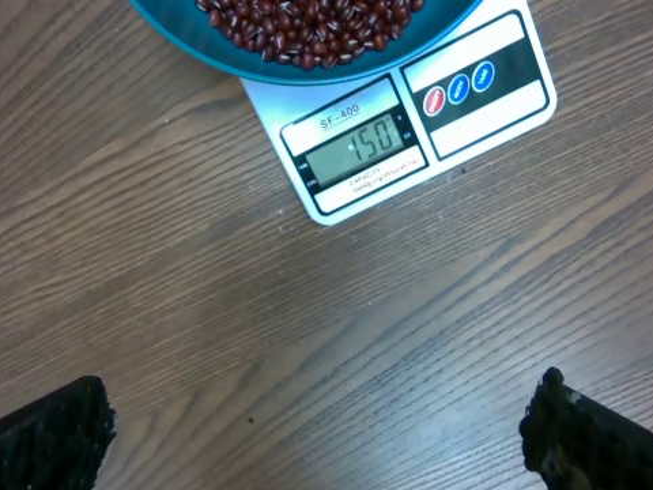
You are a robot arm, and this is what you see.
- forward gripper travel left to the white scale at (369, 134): 179 millimeters.
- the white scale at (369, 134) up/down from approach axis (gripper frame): Up 20 millimeters.
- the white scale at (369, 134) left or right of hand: Right.
